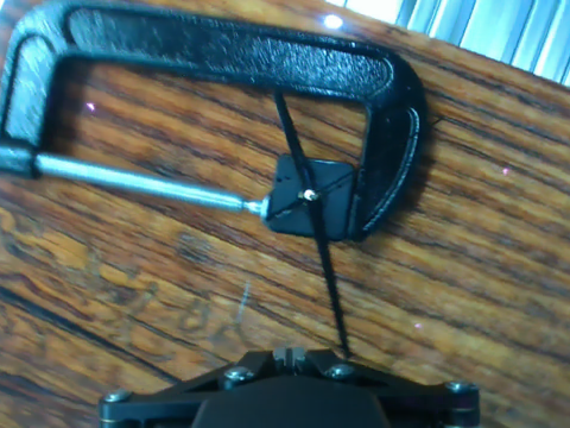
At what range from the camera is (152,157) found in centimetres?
36.4

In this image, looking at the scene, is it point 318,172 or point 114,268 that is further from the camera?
point 114,268

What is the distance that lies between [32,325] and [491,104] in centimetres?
34.1

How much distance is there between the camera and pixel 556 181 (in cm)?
34.9

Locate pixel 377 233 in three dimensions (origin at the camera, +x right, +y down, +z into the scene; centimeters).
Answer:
(6.1, 1.3, 35.6)

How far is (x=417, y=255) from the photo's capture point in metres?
0.355

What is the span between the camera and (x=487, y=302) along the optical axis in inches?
13.91

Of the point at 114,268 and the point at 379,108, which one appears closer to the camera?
the point at 379,108

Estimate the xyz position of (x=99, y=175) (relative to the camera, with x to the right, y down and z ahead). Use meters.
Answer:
(-0.121, -0.025, 0.355)

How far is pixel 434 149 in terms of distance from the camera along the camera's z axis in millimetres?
353

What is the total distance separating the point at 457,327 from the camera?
35.5cm

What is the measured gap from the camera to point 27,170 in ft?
1.164

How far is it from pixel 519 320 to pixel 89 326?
11.32 inches

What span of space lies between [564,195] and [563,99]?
6.3 cm

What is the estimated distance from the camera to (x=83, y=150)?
366 millimetres

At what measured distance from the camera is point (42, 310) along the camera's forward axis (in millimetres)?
371

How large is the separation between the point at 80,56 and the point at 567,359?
1.235 feet

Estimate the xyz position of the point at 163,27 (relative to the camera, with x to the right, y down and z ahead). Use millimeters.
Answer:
(-78, -119, 347)

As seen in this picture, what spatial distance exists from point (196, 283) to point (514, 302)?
21.2cm

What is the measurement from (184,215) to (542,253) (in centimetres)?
23.9
